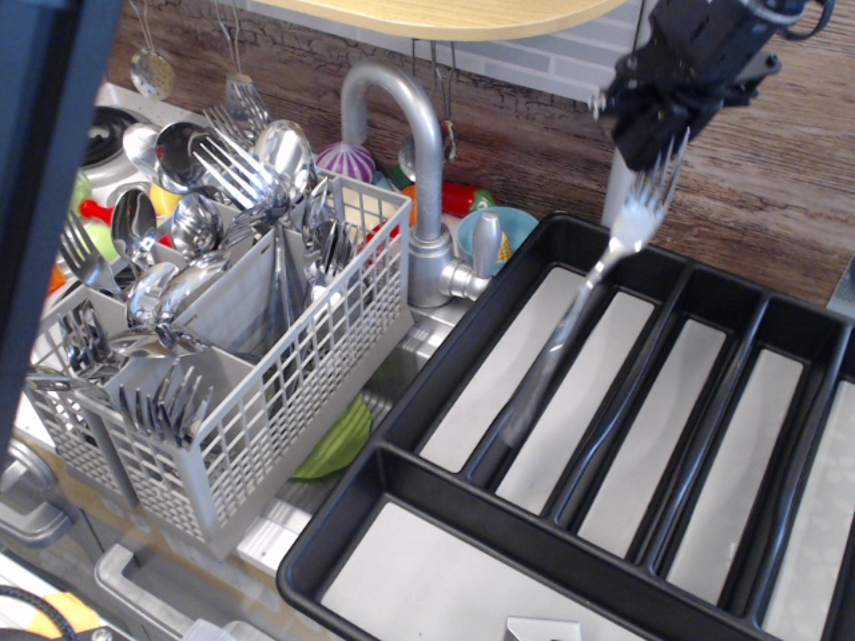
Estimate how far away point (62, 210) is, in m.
0.132
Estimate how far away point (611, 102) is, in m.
0.383
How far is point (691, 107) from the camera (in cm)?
41.0
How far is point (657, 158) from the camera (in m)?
0.437
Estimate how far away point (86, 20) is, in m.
0.118
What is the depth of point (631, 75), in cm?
36.8
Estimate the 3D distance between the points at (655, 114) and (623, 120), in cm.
3.2
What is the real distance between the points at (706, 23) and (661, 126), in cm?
5.1
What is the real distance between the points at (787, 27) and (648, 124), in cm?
7.6
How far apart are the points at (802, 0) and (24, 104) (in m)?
0.337
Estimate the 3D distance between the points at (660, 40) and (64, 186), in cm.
32.9
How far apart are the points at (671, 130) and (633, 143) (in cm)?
2.6
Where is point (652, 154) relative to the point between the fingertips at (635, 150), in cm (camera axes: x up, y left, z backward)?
-0.3, -0.9, 0.3
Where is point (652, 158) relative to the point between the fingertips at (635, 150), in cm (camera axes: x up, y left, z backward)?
-0.5, -0.9, 0.3
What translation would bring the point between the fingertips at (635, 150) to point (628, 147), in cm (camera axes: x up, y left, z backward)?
-0.1, 0.6, 1.1
